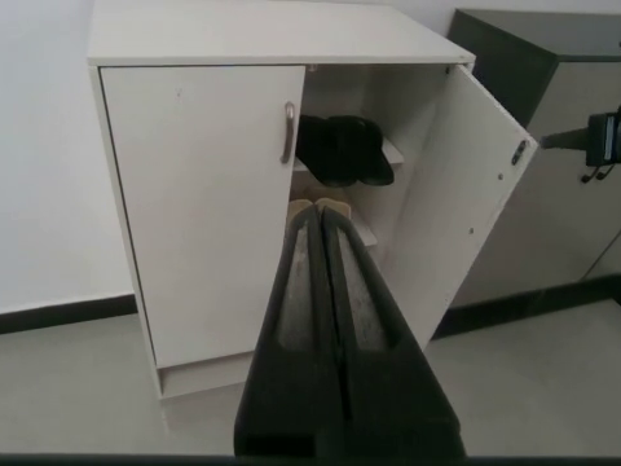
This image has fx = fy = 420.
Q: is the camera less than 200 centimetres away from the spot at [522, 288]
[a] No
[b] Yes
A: [b]
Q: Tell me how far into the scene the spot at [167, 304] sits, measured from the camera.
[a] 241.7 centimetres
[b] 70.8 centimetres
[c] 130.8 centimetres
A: [b]
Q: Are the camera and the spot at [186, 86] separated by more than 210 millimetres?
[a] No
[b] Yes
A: [b]
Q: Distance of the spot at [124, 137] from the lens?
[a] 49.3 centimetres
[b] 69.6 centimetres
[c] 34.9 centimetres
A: [a]
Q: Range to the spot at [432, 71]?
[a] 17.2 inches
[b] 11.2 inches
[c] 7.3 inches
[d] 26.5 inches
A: [d]
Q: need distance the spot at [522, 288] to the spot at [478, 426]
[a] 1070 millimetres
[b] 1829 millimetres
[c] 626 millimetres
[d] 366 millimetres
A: [d]
